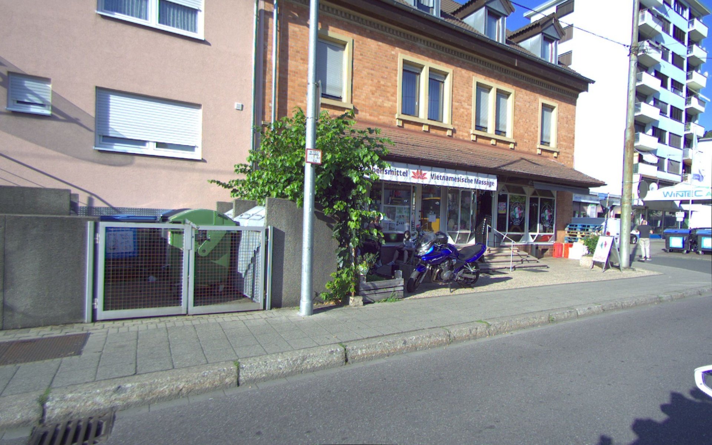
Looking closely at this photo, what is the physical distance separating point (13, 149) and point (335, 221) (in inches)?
262

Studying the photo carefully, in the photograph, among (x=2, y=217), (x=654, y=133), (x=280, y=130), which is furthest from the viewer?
(x=654, y=133)

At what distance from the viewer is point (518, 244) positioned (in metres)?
15.1

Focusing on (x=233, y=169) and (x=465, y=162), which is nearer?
(x=233, y=169)

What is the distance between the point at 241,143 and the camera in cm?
935

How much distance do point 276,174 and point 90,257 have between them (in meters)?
2.72

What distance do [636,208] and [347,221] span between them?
39.8m

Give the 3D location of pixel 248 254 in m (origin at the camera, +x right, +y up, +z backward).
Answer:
(-1.74, -0.44, -5.74)

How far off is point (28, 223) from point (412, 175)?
8224mm

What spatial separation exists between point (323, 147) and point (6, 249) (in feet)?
14.1

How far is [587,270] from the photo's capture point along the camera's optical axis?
37.1 ft

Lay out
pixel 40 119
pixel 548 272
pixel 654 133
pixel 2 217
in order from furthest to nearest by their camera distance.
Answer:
1. pixel 654 133
2. pixel 548 272
3. pixel 40 119
4. pixel 2 217

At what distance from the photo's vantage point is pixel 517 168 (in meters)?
12.6

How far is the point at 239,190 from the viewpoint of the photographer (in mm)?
8780

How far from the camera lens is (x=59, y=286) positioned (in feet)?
14.3

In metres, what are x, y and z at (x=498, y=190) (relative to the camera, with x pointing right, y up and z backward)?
(5.47, 1.31, -14.32)

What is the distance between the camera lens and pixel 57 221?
4355 millimetres

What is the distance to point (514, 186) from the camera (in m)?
14.9

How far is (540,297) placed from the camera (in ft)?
23.3

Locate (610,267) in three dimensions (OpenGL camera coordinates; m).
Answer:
(8.42, -1.35, -12.21)

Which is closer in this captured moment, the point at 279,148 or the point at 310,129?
the point at 310,129

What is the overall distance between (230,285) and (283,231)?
1.72m

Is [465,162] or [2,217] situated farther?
[465,162]
